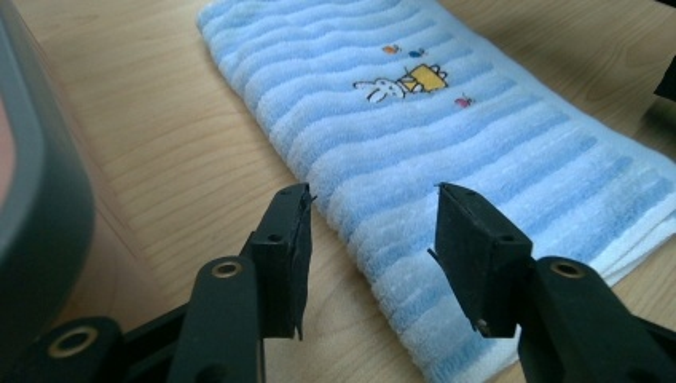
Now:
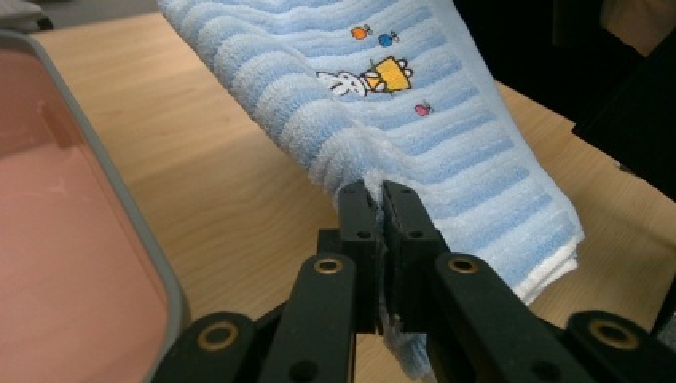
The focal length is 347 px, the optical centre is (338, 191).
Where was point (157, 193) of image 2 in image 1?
[133, 105]
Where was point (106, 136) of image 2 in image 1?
[75, 43]
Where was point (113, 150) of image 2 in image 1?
[83, 58]
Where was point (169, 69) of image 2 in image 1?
out of view
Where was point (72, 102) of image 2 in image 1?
out of view
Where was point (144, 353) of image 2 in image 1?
hidden
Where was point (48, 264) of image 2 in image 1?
out of view
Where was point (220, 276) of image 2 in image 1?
[211, 203]
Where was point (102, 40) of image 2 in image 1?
out of view
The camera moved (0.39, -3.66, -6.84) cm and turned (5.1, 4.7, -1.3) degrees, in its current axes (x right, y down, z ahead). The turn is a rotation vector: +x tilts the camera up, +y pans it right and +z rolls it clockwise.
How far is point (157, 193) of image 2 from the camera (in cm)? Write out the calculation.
Match in image 1: (133, 105)
Lens distortion: small
Corrected for the turn = (133, 105) rotated by (-5.1, -4.7, 1.3) degrees = (99, 128)
Parallax in y = 128 - 193 = -65 px
Pixels from centre = 128 - 191 = -63 px
Depth = (focal length * move down - pixels from centre * move ahead) / parallax = (347 * (-3.66) - (-63) * (-6.84)) / (-65) = (-1270.02 - 430.92) / (-65) = -1700.94 / (-65) = 26.2 cm
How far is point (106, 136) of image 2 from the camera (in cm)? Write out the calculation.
Match in image 1: (75, 43)
Lens distortion: small
Corrected for the turn = (75, 43) rotated by (-5.1, -4.7, 1.3) degrees = (41, 63)
Parallax in y = 63 - 136 = -73 px
Pixels from centre = 63 - 191 = -128 px
Depth = (focal length * move down - pixels from centre * move ahead) / parallax = (347 * (-3.66) - (-128) * (-6.84)) / (-73) = (-1270.02 - 875.52) / (-73) = -2145.54 / (-73) = 29.4 cm
